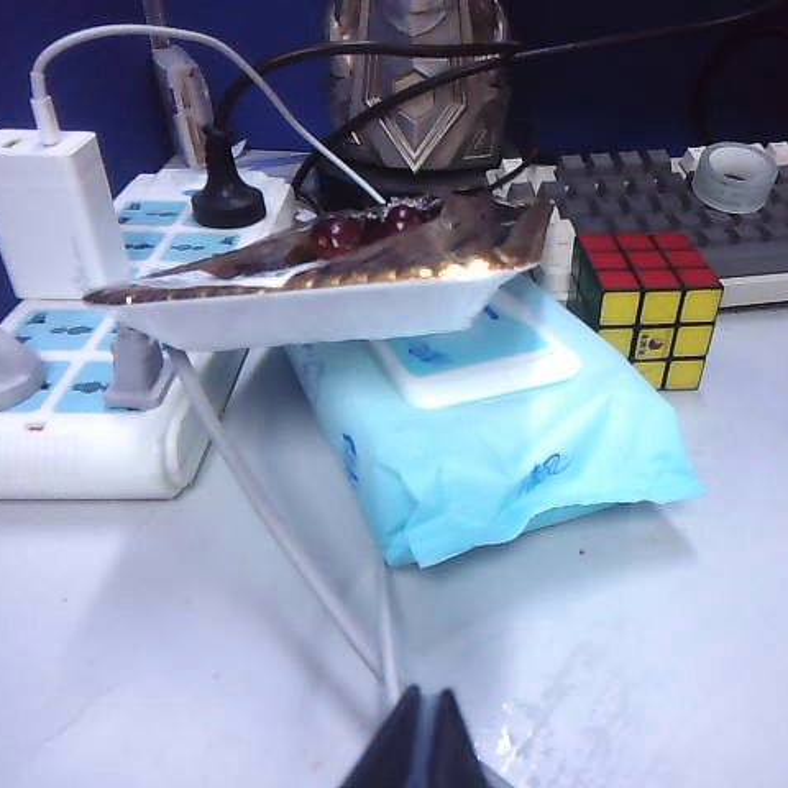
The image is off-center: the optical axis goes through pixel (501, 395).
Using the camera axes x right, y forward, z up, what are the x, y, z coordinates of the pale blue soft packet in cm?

(-1.6, 23.7, -2.7)

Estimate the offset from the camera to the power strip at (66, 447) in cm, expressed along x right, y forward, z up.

(-15.8, 27.2, -1.9)

